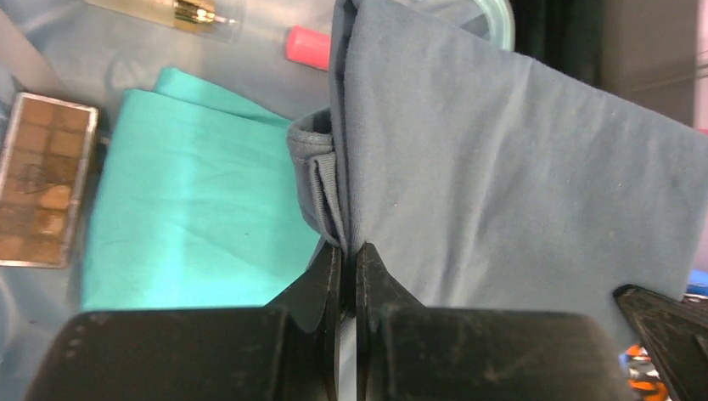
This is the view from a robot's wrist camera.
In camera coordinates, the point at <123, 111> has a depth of 29 cm.
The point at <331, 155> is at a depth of 13 cm.
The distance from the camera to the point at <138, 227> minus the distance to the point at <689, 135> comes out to 8 cm.
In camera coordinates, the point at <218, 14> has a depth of 34 cm.
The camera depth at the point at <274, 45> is 37 cm.
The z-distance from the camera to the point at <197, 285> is 31 cm.
